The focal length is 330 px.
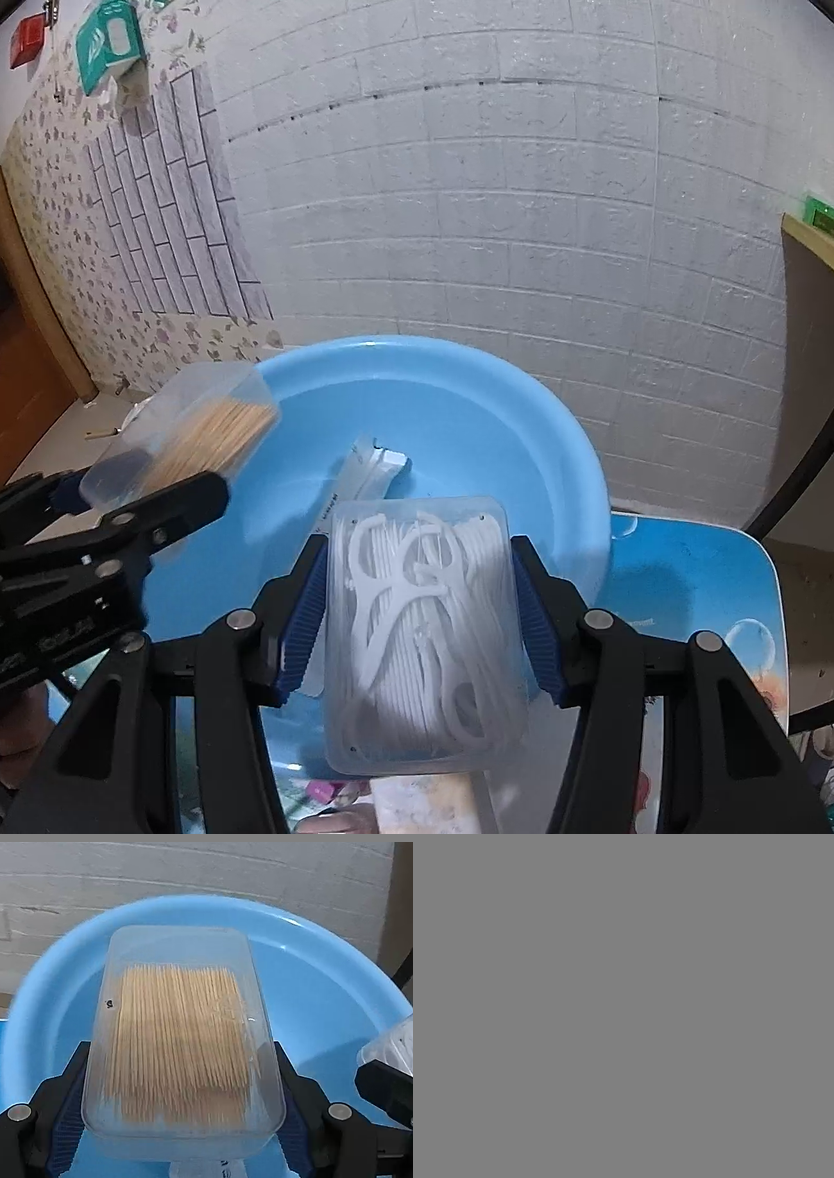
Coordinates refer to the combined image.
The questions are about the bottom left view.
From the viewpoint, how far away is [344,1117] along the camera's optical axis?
0.254 ft

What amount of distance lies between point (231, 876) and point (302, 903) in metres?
0.168

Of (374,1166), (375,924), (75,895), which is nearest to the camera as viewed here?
(374,1166)

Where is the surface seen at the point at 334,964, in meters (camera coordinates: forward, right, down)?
(0.252, 0.106, -0.034)

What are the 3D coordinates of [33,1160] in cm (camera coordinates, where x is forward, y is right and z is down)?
(6.3, -3.9, 3.7)

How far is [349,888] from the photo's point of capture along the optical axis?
61.5 cm

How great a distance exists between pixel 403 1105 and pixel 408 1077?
0.012m

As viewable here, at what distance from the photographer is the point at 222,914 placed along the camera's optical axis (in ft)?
0.795

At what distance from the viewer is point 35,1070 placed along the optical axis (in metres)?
0.138

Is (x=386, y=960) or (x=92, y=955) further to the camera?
(x=386, y=960)

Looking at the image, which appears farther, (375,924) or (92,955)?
(375,924)

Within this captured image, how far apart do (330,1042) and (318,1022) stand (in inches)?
0.77

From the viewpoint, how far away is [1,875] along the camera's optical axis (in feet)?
1.721

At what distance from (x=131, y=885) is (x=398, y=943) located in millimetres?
687

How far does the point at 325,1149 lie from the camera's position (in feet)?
0.236

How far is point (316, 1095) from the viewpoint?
8.9 cm

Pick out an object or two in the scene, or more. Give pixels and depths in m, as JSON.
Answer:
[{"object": "light blue basin", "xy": [313, 976], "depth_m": 0.258}]

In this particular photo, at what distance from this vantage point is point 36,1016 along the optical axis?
153mm
